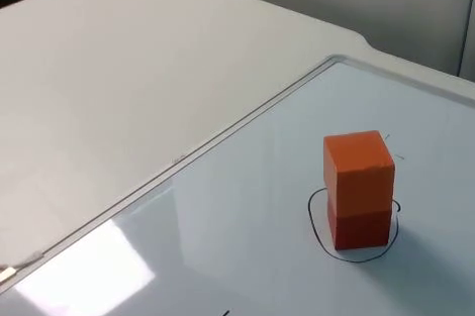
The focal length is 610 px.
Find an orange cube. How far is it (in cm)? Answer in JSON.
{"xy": [358, 162], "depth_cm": 49.8}
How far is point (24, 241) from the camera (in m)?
0.576
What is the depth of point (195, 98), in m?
0.767
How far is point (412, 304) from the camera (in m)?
0.521
